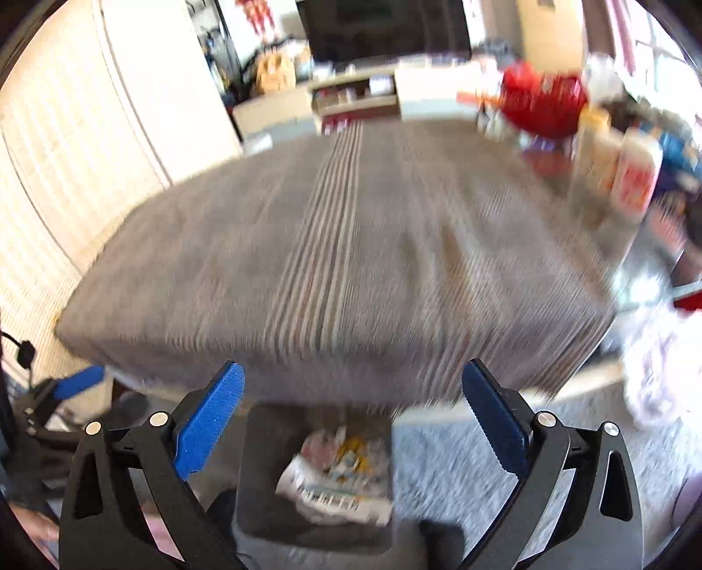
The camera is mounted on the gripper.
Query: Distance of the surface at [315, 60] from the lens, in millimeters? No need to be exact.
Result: 1326 millimetres
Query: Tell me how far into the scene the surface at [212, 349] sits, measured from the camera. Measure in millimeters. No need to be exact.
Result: 210 millimetres
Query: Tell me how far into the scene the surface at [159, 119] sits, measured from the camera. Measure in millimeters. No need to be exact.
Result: 641 millimetres
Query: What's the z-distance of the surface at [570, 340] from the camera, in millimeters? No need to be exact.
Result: 160 millimetres
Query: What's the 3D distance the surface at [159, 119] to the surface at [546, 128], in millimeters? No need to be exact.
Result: 1123 millimetres
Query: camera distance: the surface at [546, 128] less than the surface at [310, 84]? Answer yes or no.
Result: Yes
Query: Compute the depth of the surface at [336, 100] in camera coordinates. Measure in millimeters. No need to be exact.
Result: 1347 millimetres
